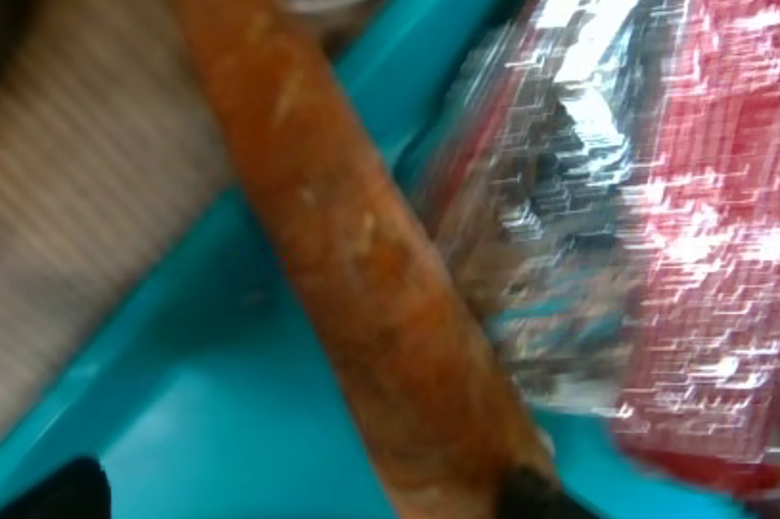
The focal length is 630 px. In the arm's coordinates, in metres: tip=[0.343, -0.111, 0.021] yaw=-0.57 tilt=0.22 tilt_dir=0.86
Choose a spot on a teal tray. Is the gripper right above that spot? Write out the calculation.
Teal tray: pixel (198, 399)
Spot straight below the gripper: (296, 395)
Error right in the picture ≈ -0.020 m
Error up in the picture ≈ -0.001 m
Picture right, in the arm's axes = (cos(yaw), sin(yaw)) = (cos(-0.57), sin(-0.57)) = (0.842, -0.540)
Picture up, in the arm's axes = (-sin(yaw), cos(yaw)) = (0.540, 0.842)
Move = error right × picture right + error up × picture up = -0.020 × (0.842, -0.540) + (-0.001) × (0.540, 0.842) = (-0.017, 0.010) m
New position = tip + move = (0.343, -0.111) + (-0.017, 0.010) = (0.326, -0.101) m
Distance to move = √((-0.017)² + 0.010²) = 0.01972 m
Lined up (within 0.02 m)? 0.01972 < 0.02, so yes
